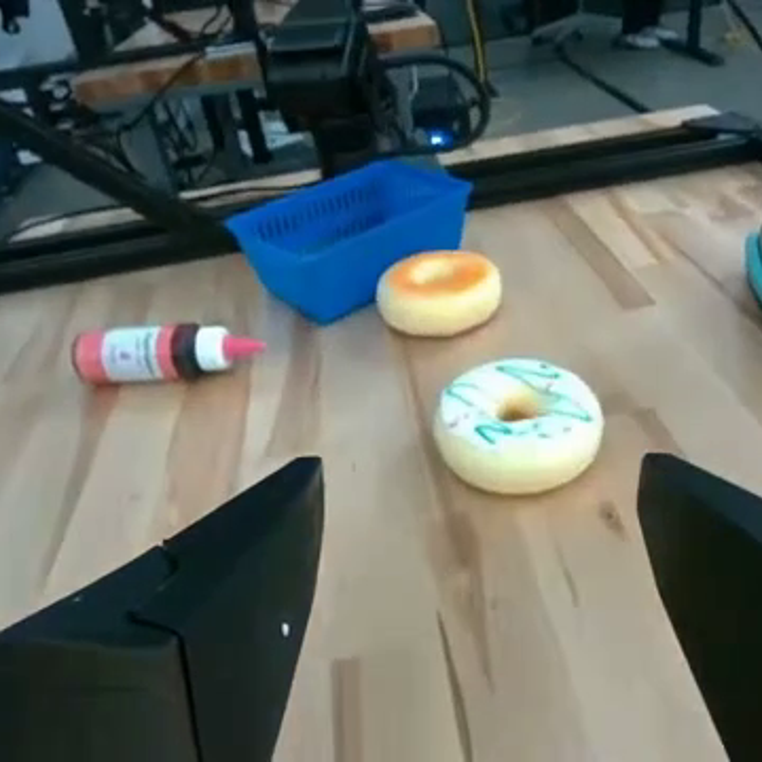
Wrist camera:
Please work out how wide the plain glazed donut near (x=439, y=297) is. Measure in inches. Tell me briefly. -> The plain glazed donut near (x=439, y=297) measures 3.1 inches across.
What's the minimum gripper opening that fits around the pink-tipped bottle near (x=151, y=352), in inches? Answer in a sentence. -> The width across the pink-tipped bottle near (x=151, y=352) works out to 1.3 inches.
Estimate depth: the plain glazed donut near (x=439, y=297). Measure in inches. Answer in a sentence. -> The photo places the plain glazed donut near (x=439, y=297) at a depth of 17.0 inches.
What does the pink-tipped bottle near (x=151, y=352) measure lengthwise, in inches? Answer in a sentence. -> The estimated length of the pink-tipped bottle near (x=151, y=352) is 4.7 inches.
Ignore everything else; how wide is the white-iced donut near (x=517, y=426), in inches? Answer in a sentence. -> The span of the white-iced donut near (x=517, y=426) from edge to edge is 3.1 inches.
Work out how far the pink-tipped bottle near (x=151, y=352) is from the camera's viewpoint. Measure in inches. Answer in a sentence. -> In this image, the depth of the pink-tipped bottle near (x=151, y=352) is roughly 16.7 inches.
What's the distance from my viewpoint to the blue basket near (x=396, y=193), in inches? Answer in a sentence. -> Looking through the camera, the blue basket near (x=396, y=193) is about 22.0 inches away.
